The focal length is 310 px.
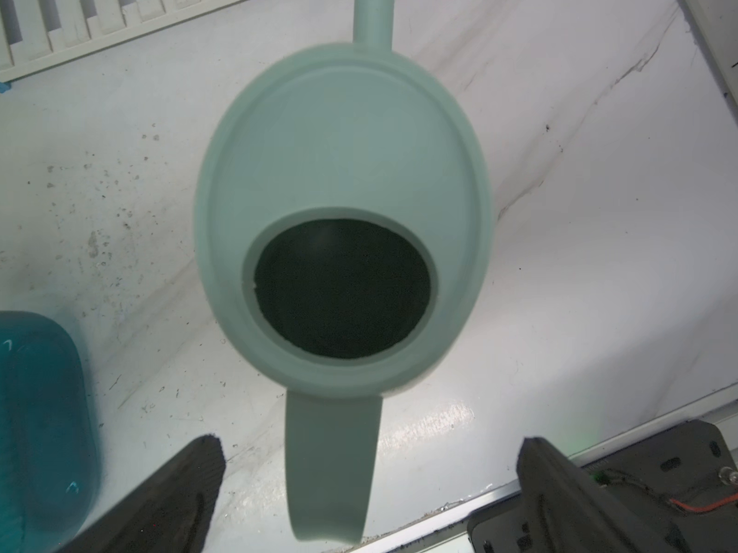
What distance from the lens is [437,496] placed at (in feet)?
0.750

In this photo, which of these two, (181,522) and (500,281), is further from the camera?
(500,281)

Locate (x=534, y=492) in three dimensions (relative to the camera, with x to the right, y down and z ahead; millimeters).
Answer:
(47, 58, 88)

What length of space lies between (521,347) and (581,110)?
190 millimetres

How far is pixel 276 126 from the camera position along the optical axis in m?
0.078

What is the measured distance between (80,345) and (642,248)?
45.0 centimetres

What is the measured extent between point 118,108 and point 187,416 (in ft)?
0.811

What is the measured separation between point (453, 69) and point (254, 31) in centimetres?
17.5

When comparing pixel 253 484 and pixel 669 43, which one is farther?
pixel 669 43

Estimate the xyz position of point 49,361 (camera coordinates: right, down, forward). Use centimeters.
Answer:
(-22.7, 5.6, 22.5)

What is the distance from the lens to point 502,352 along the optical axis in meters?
0.237

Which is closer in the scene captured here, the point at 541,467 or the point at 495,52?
the point at 541,467

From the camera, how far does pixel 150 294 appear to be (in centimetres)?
25.1

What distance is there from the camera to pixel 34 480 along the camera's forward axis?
200mm

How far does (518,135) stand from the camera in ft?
0.836

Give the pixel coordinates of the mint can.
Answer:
(343, 158)

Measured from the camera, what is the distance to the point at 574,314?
238 millimetres

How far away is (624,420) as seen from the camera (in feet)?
0.751
